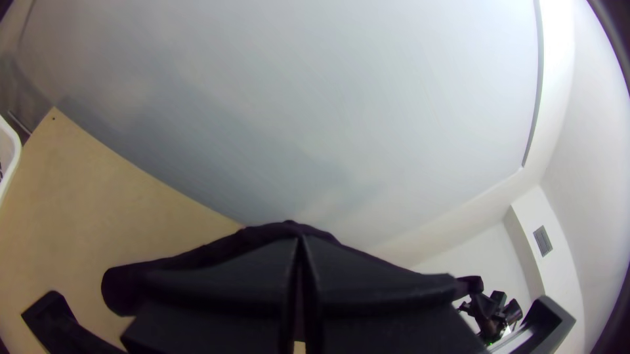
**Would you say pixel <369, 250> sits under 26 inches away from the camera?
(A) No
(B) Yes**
A

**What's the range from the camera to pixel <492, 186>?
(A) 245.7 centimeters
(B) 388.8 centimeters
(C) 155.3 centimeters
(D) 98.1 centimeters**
D

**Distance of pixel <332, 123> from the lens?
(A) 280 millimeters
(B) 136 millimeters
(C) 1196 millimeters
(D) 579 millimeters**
D

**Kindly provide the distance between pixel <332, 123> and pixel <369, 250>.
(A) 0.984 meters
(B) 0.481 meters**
A

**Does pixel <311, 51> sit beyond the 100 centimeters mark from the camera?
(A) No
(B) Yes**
A

